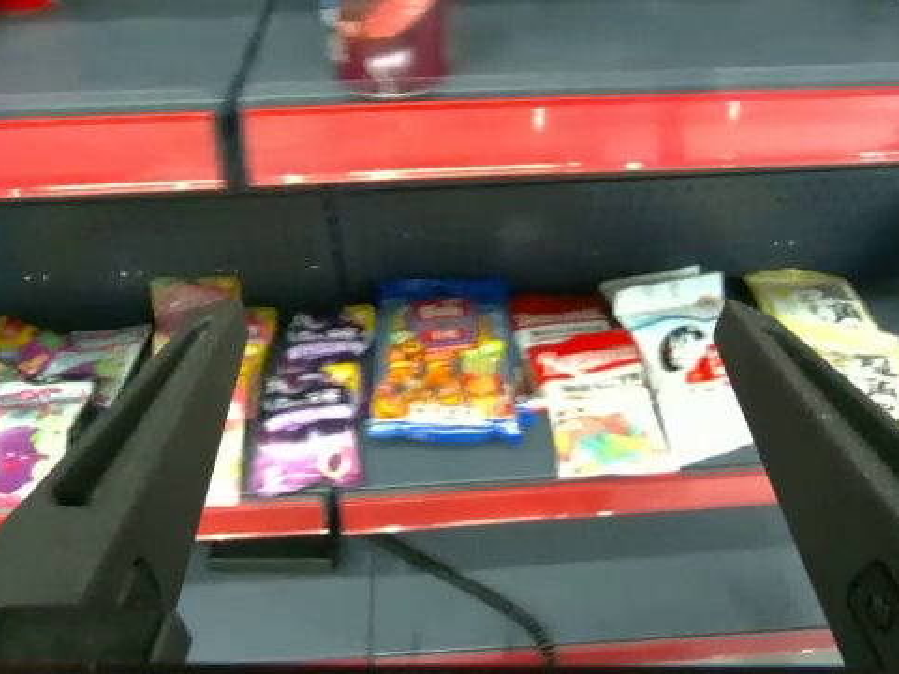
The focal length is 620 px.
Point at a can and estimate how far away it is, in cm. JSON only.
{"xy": [388, 38], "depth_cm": 30.7}
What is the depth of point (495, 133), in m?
0.34
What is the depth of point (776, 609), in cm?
96.1
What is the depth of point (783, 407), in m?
0.10
